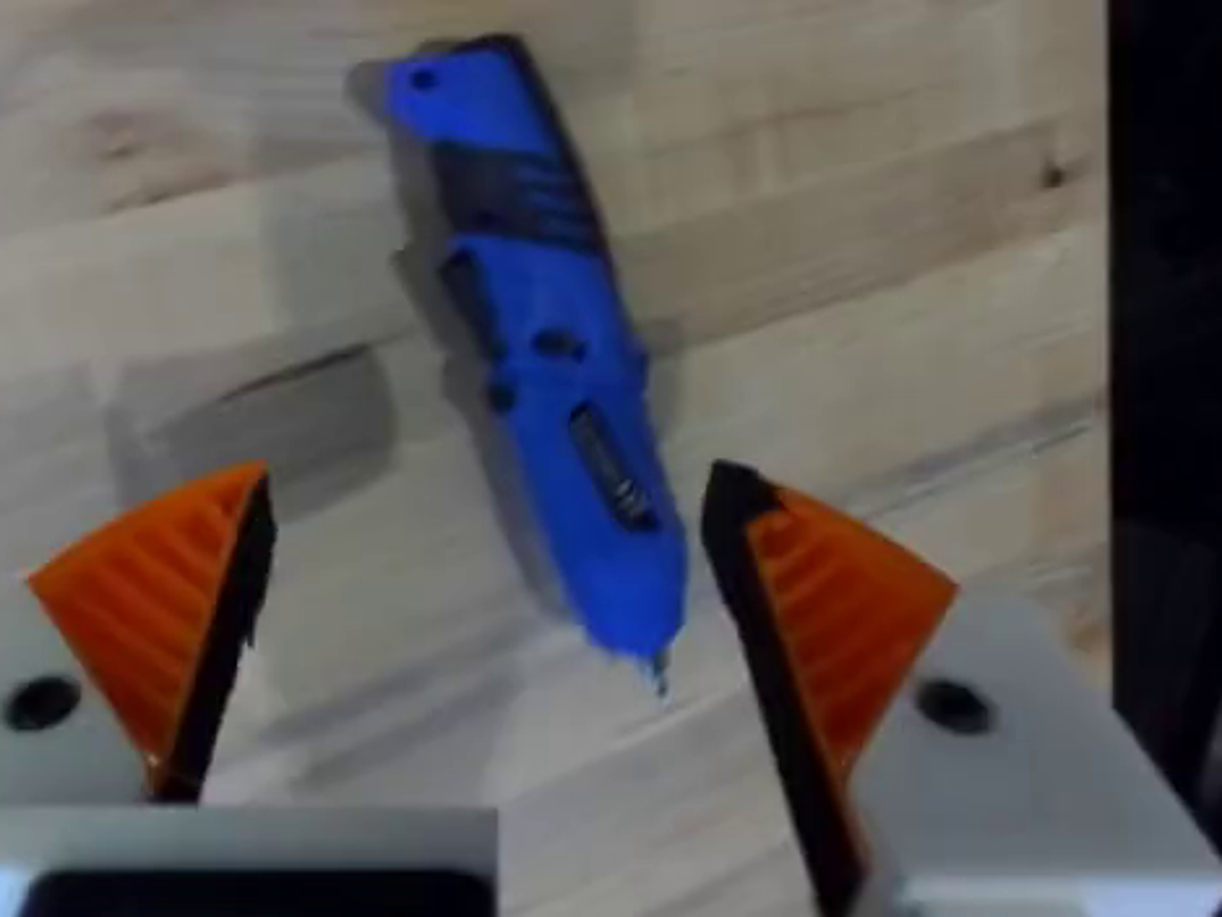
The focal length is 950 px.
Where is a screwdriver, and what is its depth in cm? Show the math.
Pixel: (540, 483)
Endpoints: (487, 391), (636, 341)
Apparent size = √((636 − 487)² + (391 − 341)²) = 157 px
True size ≈ 4.9 cm
Depth = focal length × true size ÷ apparent size = 950 × 4.9 ÷ 157 = 29.6 cm
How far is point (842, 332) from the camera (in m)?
0.366
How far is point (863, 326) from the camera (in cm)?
36.9
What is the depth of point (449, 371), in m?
0.316
